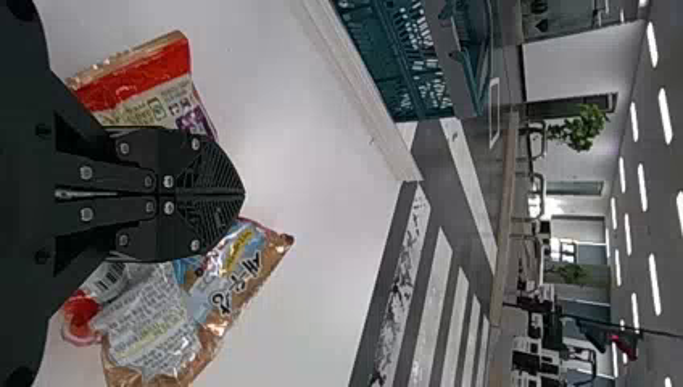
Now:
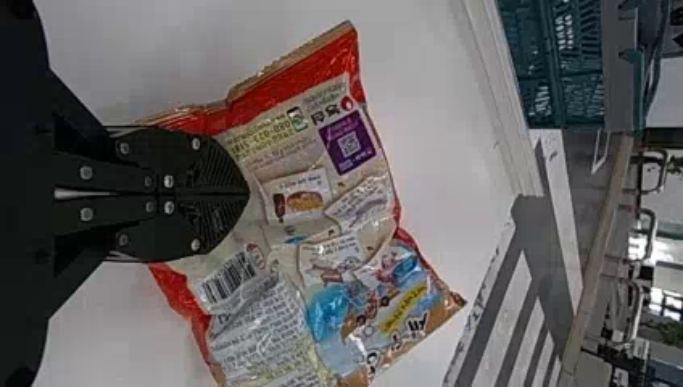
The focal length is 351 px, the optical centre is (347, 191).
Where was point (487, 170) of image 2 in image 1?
[363, 165]
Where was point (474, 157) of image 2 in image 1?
[347, 156]
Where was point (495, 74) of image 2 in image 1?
[354, 80]
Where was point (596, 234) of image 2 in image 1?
[501, 201]
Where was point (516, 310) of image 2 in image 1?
[442, 283]
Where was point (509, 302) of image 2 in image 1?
[435, 277]
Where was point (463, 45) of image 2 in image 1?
[317, 57]
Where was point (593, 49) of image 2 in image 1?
[431, 51]
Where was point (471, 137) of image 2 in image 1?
[340, 139]
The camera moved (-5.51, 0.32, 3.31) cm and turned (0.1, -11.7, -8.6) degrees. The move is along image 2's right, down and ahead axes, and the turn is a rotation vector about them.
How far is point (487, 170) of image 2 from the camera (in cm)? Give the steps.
Match in image 1: (363, 165)
Lens distortion: small
Without the rotation = (363, 165) rotated by (-0.1, 11.7, 8.6) degrees = (440, 173)
Parallax in x = 440 - 487 = -47 px
Pixels from centre = 440 - 347 = 93 px
Depth = (focal length · move right - pixels from centre · move ahead) / parallax = (351 · (-5.51) - 93 · 3.31) / (-47) = (-1934.01 - 307.83) / (-47) = -2241.84 / (-47) = 47.7 cm
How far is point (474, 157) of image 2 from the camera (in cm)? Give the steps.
Match in image 1: (347, 156)
Lens distortion: small
Without the rotation = (347, 156) rotated by (-0.1, 11.7, 8.6) degrees = (425, 162)
Parallax in x = 425 - 474 = -49 px
Pixels from centre = 425 - 347 = 78 px
Depth = (focal length · move right - pixels from centre · move ahead) / parallax = (351 · (-5.51) - 78 · 3.31) / (-49) = (-1934.01 - 258.18) / (-49) = -2192.19 / (-49) = 44.7 cm
